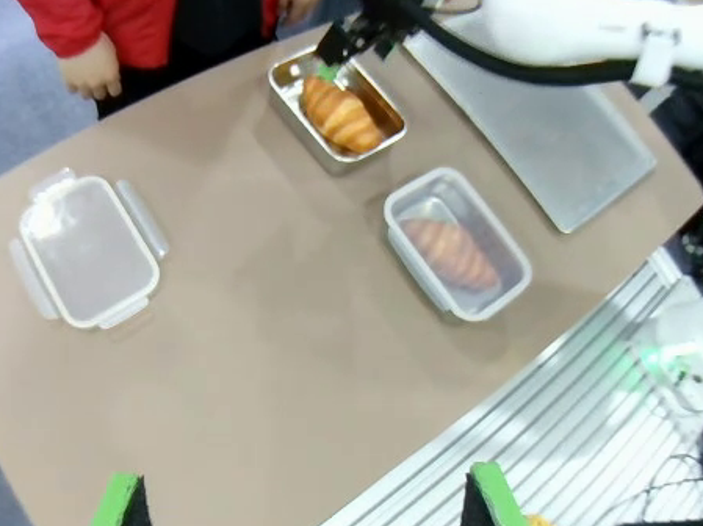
**Question:** Does the golden-brown croissant located at 332,107 come in wider than 1in? Return a boolean.
**Answer:** true

**Question:** In this photo, with respect to the container located at 440,196, does the golden-brown croissant located at 332,107 appear left or right?
**Answer:** left

**Question:** Which way does the container located at 440,196 have to go in the picture to reach the golden-brown croissant located at 332,107? Up or down?
**Answer:** up

